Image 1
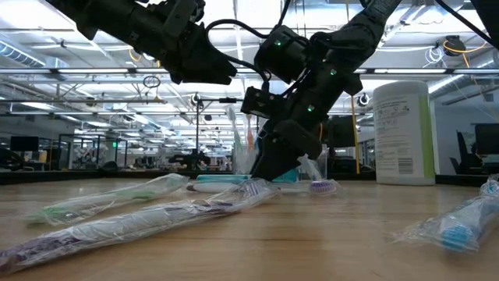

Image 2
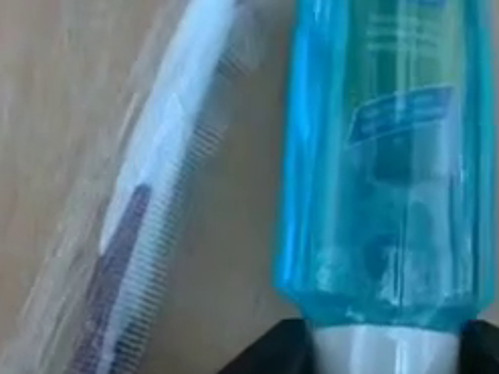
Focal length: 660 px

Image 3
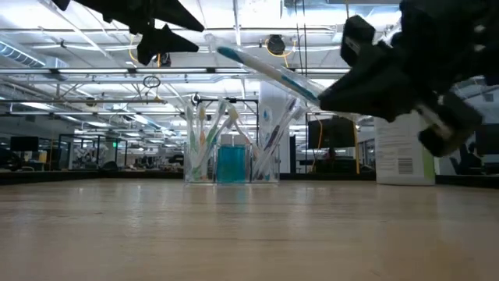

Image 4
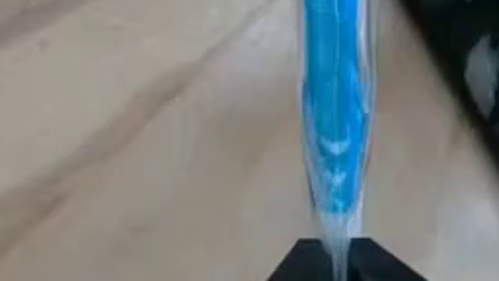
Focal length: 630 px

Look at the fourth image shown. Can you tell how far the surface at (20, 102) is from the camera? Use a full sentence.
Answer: The photo places the surface at (20, 102) at a depth of 19.6 cm.
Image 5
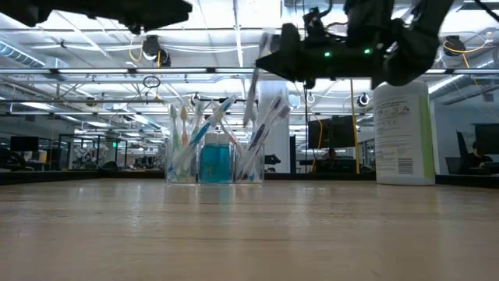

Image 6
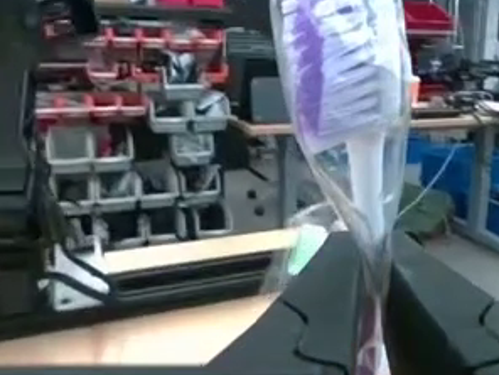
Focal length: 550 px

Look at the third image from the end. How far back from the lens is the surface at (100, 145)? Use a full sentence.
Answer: The camera's distance to the surface at (100, 145) comes out to 21.4 cm.
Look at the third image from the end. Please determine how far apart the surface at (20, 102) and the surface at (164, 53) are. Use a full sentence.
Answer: The surface at (164, 53) lies at a distance from the surface at (20, 102) of about 7.8 cm.
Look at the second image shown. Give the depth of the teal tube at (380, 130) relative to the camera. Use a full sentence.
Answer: In camera coordinates, the teal tube at (380, 130) has a depth of 9.6 cm.
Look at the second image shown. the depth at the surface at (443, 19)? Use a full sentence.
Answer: From the look of it, the surface at (443, 19) is 10.0 cm from the camera.
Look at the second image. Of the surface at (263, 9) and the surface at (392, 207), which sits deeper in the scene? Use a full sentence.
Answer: Of the surface at (263, 9) and the surface at (392, 207), the more remote from the camera is the surface at (263, 9).
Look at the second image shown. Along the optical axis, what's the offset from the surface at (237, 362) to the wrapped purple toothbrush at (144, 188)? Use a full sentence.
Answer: The front-to-back separation from the surface at (237, 362) back to the wrapped purple toothbrush at (144, 188) is 2.1 cm.
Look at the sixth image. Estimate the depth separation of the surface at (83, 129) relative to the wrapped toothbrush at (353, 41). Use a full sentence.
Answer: The distance from the camera to the surface at (83, 129) minus the distance to the wrapped toothbrush at (353, 41) comes out to 190.9 cm.
